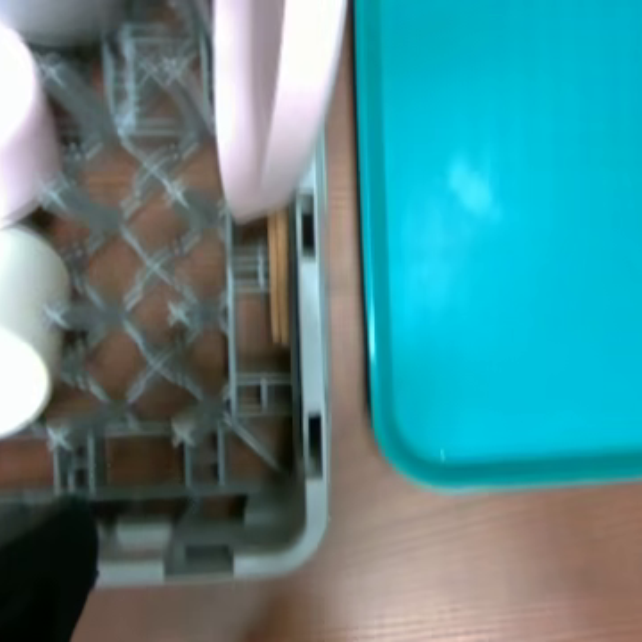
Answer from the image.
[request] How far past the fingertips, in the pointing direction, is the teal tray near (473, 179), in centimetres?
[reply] 28.8 cm from the fingertips.
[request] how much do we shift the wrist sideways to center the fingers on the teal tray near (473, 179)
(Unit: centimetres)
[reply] 6.0 cm to the right.
